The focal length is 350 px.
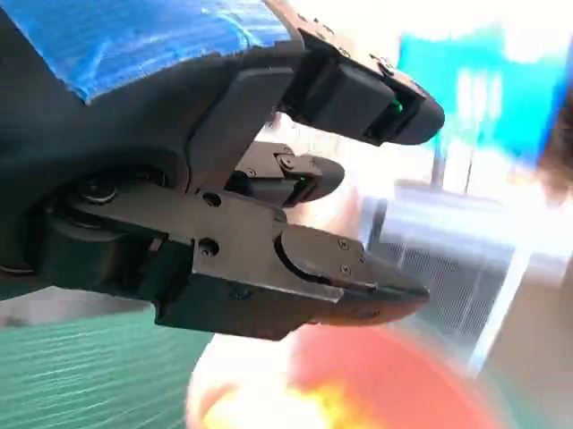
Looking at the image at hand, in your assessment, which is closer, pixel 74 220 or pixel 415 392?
pixel 74 220

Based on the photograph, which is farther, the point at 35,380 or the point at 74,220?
the point at 35,380

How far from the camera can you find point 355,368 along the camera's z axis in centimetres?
32.5

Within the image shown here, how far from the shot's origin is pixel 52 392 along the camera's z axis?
0.982 feet

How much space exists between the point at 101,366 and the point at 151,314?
95mm

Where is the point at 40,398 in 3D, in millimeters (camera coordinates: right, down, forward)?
(-205, 153, 292)

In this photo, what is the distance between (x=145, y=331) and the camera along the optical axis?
1.292ft

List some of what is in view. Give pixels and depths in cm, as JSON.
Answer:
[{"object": "bowl", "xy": [394, 375], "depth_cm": 31.2}]

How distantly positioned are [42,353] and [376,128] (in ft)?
1.248

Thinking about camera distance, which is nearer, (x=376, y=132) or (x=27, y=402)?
(x=376, y=132)

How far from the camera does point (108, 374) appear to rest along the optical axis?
32.9 centimetres

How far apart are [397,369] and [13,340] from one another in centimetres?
37.0

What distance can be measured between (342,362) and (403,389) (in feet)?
0.185

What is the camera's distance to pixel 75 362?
1.096ft

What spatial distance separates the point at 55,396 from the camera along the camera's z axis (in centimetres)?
29.6

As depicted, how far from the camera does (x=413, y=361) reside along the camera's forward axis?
11.99 inches

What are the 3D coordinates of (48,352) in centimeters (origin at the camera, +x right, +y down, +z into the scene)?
(-23.1, 13.3, 33.9)

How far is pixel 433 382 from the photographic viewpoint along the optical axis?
292mm
